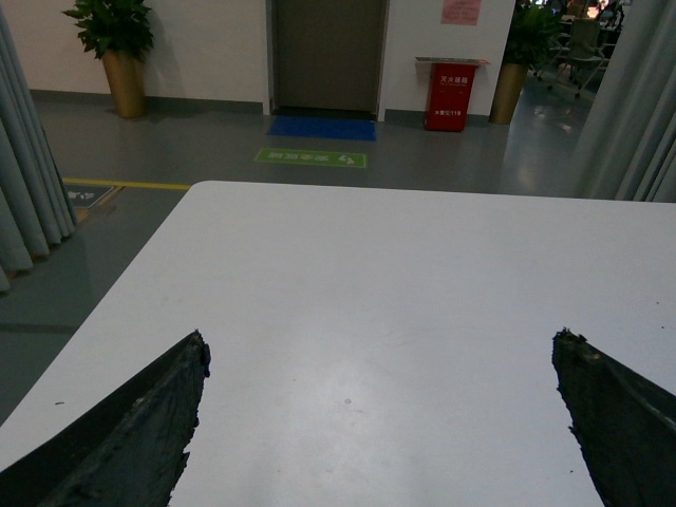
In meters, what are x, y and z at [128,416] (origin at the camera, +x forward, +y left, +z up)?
(0.069, 0.035, -0.026)

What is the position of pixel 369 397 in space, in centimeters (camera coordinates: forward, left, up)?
(33.4, -2.5, -10.9)

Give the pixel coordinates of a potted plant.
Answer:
(117, 49)

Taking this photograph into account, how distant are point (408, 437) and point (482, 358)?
116 millimetres

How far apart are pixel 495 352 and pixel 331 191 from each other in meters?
0.40

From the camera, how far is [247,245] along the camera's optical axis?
0.54 m

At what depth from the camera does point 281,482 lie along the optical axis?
0.27m

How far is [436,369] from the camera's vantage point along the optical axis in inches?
14.40

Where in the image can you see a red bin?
[451, 98]

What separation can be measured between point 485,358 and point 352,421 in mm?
143

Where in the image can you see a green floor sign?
[313,156]

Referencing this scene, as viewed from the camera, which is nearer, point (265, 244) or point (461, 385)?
point (461, 385)

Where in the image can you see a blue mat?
(321, 129)

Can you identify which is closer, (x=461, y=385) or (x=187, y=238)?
(x=461, y=385)

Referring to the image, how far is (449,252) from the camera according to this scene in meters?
0.55

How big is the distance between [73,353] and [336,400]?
0.764 ft

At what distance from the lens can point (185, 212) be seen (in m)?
0.61

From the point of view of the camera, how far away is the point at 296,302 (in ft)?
1.45

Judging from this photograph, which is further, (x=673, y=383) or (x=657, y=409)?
(x=673, y=383)

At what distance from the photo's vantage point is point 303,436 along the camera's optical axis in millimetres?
301

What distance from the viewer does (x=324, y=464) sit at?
0.927 feet
